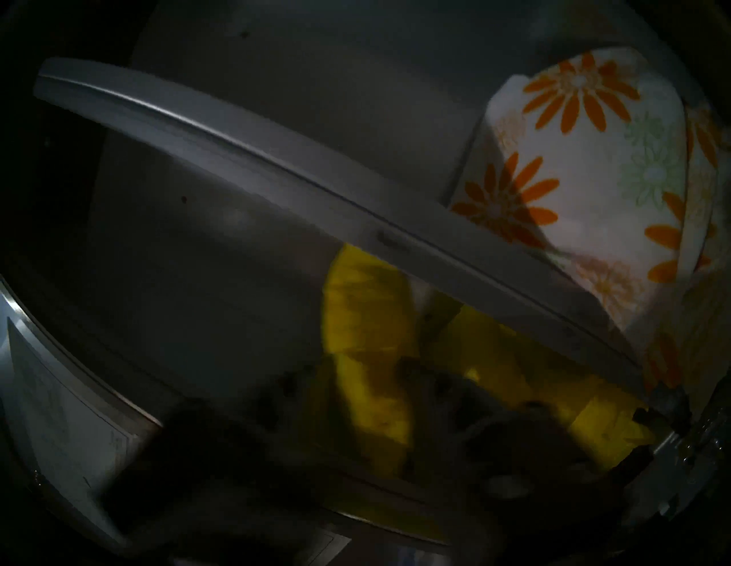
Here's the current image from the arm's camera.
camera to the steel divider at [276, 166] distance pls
8.8 cm
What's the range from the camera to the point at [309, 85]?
14.9 cm
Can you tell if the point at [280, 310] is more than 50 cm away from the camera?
no
